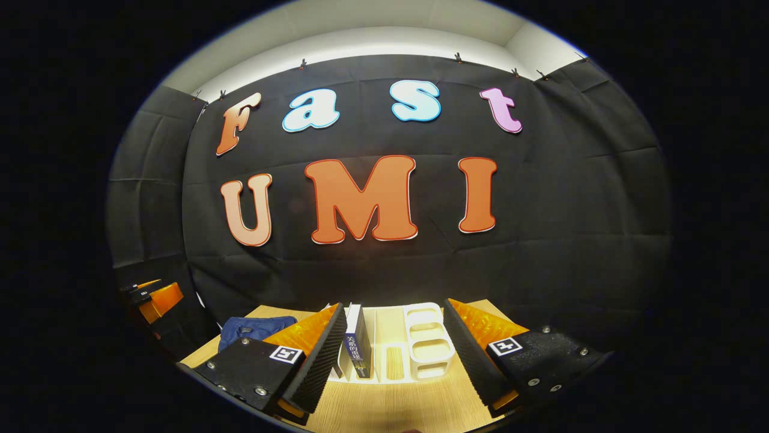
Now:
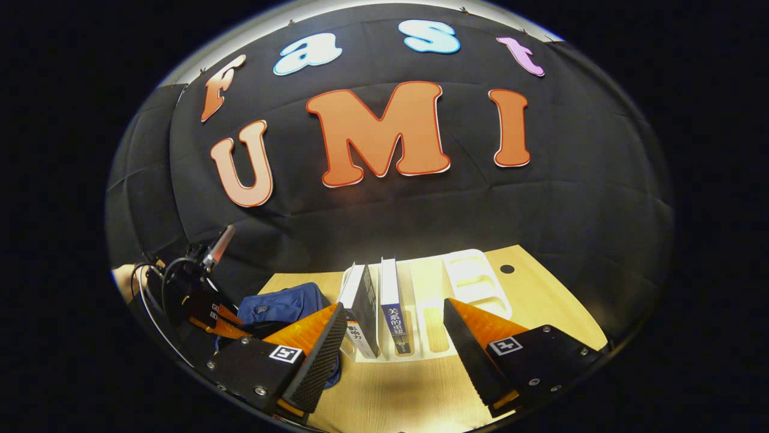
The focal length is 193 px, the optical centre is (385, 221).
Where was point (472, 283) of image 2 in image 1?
[426, 329]
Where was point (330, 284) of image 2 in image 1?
hidden
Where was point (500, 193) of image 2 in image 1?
[464, 255]
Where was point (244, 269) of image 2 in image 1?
[235, 296]
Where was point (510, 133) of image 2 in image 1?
[475, 201]
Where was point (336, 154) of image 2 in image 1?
[324, 217]
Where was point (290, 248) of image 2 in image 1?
[277, 287]
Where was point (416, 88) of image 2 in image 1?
[394, 163]
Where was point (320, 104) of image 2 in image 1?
[316, 171]
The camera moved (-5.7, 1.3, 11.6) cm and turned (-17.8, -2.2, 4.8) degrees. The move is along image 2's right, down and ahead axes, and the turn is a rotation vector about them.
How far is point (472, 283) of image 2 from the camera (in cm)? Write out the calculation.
Match in image 1: (426, 329)
Lens distortion: too large to triangulate
Estimated depth ≈ 38.0 cm
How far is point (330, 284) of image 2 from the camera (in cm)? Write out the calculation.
Match in image 1: hidden, so can't triangulate
Estimated depth ≈ 65.9 cm
